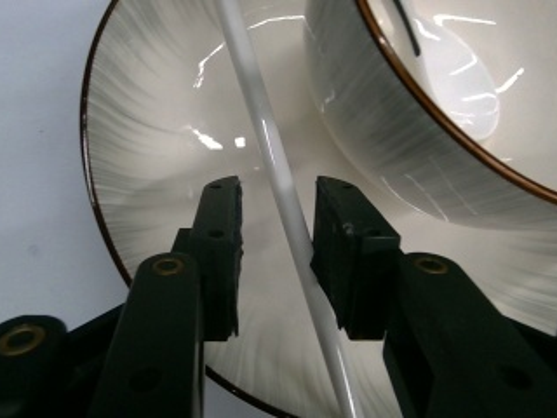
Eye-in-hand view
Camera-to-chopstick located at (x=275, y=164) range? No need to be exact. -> Approx. 0.10 m.
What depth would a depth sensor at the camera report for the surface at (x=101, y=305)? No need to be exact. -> Approx. 0.11 m.
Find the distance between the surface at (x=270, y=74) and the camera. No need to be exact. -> Approx. 0.14 m.
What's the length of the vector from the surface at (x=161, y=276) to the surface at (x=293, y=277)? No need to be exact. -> Approx. 0.06 m.
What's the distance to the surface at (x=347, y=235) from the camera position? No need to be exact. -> Approx. 0.08 m.
